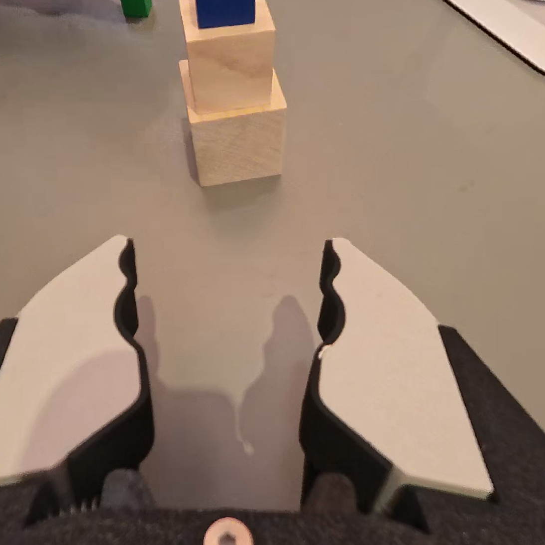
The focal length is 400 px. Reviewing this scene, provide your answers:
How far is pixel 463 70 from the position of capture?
11.81 inches

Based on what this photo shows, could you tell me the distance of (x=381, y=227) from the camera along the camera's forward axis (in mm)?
235

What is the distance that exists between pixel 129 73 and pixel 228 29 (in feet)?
0.504

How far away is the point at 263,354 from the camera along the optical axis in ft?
0.644

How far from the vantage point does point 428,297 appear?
0.215 m

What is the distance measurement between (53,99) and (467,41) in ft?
1.020

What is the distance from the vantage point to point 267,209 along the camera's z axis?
0.237 m

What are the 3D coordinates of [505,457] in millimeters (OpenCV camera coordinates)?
(37, 29, 69)

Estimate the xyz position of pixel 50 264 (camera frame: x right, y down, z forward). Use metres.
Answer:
(-0.125, -0.005, 0.212)

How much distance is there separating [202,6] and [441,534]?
0.188m

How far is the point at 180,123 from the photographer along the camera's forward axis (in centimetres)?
26.7

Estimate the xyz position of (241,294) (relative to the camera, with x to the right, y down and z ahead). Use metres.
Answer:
(-0.017, 0.012, 0.210)

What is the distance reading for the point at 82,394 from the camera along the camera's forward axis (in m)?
0.070

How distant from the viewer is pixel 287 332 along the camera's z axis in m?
0.202

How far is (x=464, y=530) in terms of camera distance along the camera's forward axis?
0.058m

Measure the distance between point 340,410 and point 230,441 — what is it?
12.0 centimetres
